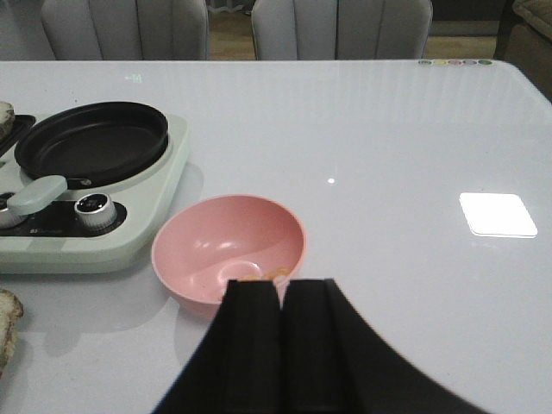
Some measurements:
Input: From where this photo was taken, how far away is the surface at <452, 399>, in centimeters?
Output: 6.9
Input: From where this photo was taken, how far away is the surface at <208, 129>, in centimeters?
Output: 64.6
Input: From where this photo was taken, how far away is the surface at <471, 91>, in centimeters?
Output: 71.7
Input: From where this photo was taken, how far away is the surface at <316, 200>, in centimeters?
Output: 50.5
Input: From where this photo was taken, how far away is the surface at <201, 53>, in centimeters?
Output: 120.3
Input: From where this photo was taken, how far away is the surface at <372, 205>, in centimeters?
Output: 49.5
